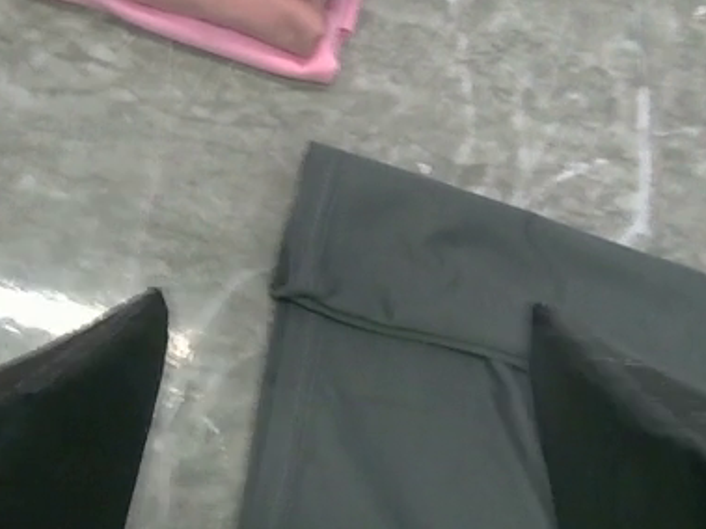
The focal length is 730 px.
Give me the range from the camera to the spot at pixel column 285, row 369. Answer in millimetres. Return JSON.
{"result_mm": 365}

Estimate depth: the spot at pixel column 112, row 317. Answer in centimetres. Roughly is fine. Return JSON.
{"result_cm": 13}

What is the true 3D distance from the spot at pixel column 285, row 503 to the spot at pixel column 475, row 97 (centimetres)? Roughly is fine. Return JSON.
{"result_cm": 25}

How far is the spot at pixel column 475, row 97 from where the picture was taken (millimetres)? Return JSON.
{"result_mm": 430}

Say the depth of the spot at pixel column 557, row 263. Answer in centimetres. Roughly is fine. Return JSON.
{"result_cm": 42}

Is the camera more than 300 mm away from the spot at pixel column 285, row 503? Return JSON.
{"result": true}

